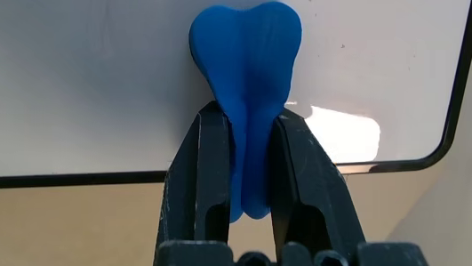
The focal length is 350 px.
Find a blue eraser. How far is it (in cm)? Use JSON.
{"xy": [247, 60], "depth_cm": 11.0}
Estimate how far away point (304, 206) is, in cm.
7.9
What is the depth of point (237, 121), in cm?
11.0
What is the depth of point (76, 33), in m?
0.13
